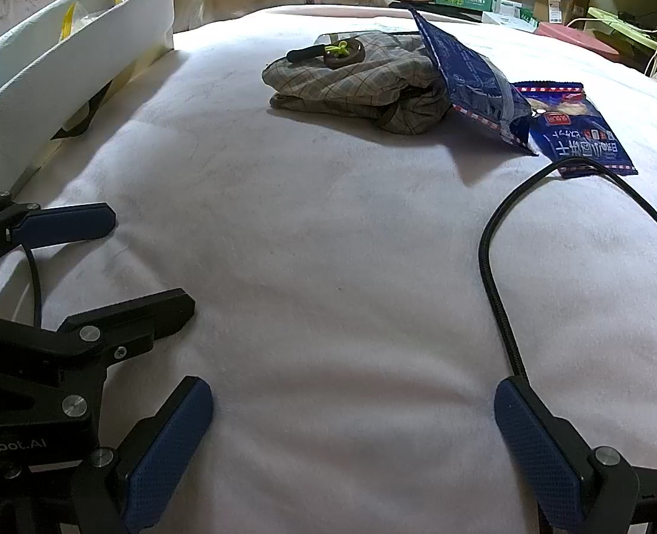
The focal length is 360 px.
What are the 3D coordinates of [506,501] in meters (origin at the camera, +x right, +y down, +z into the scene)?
(0.052, 0.071, 0.083)

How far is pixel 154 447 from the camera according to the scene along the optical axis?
0.072 metres

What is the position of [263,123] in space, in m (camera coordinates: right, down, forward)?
(-0.039, -0.083, 0.198)

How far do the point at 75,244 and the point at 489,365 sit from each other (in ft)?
0.612

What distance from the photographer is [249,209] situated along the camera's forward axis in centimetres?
15.4

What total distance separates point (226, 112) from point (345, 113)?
7.7 centimetres

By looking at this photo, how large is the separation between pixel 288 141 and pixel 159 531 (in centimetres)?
18.3

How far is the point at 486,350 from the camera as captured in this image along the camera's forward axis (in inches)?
4.47

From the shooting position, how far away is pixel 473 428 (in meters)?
0.098

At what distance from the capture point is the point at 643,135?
0.700 feet

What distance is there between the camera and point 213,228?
14.8 cm

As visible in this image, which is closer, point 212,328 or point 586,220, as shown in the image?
point 212,328

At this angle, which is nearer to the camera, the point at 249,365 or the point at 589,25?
the point at 249,365

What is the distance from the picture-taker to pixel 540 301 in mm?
128

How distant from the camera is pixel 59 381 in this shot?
0.074 meters

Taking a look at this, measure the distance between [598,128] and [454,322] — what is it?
19.1 centimetres

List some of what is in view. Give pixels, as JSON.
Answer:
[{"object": "black cable", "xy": [491, 287]}]

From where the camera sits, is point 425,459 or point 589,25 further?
point 589,25
